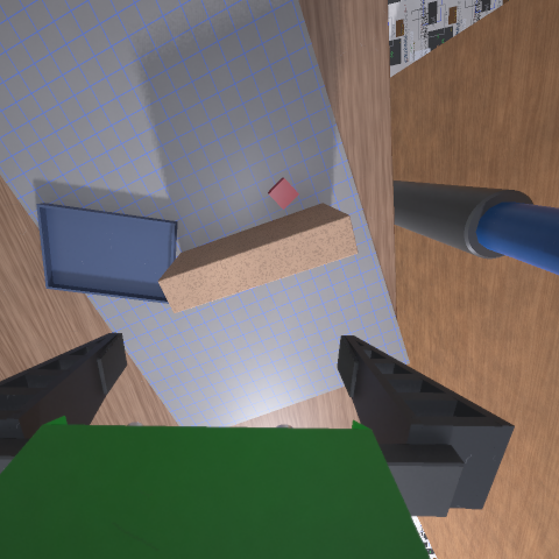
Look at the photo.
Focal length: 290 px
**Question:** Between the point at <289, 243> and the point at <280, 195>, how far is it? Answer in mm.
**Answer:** 94

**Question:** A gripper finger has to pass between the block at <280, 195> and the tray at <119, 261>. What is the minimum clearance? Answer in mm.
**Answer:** 125

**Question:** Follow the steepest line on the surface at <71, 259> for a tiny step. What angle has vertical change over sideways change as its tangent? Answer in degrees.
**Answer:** 0

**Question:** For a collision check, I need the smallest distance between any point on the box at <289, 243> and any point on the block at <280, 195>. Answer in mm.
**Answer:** 13

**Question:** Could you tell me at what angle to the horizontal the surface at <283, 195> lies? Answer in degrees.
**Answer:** 0

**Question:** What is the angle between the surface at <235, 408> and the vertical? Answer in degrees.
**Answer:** 90

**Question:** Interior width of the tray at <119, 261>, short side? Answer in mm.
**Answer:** 110

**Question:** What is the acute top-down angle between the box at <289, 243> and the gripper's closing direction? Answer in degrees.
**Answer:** 20

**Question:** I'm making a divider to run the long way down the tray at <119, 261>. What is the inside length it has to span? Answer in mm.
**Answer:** 167

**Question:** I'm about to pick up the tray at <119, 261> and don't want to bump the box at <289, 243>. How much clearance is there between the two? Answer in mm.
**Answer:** 7

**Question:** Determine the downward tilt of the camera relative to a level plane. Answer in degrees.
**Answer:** 68

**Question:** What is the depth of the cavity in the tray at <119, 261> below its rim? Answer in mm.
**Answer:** 12

